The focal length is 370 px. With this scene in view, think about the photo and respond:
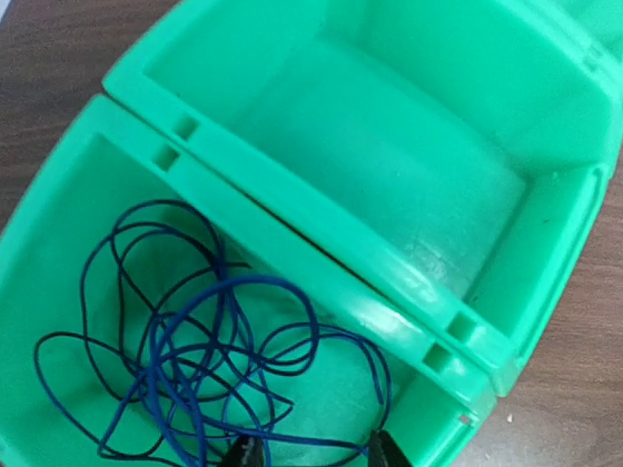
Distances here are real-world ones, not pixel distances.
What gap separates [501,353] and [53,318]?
0.524 feet

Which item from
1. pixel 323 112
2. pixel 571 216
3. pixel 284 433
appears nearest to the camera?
pixel 571 216

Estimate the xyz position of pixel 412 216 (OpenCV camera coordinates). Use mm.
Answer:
(48, -8, 173)

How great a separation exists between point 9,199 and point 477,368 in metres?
0.24

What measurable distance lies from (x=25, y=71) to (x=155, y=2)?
99 millimetres

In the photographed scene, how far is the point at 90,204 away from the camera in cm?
11.2

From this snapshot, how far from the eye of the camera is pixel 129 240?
0.15 metres

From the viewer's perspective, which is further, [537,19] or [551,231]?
[551,231]

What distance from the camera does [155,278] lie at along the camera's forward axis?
0.541 ft

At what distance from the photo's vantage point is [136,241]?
15.8cm

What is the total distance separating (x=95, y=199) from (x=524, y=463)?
0.24 m

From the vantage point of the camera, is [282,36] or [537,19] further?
[282,36]

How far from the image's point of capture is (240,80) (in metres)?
0.15

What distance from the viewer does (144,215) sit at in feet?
0.50

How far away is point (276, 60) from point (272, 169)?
0.344ft

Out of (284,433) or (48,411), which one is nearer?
(48,411)

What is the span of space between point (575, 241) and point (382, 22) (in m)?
0.13

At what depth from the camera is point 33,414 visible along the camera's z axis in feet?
0.33

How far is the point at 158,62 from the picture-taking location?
0.330 ft

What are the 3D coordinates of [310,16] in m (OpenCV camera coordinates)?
(0.000, -0.108, 0.165)

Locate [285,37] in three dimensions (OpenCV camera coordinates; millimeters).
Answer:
(-12, -92, 159)

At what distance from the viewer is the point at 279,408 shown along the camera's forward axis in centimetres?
15.8

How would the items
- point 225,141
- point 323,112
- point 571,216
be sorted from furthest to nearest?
point 323,112 → point 571,216 → point 225,141
